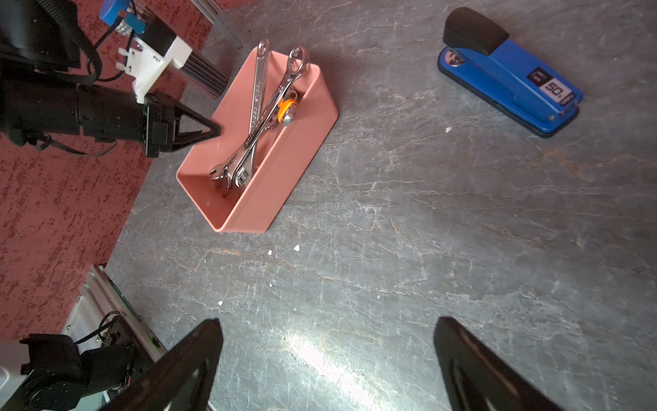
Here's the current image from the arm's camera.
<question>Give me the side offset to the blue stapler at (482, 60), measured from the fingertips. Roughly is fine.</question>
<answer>16 centimetres right</answer>
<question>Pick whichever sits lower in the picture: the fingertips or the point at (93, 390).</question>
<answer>the point at (93, 390)</answer>
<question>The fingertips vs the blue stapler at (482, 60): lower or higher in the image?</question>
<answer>lower</answer>
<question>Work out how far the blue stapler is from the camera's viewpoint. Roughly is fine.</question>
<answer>approximately 24 centimetres</answer>
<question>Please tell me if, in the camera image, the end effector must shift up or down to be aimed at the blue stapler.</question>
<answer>up</answer>
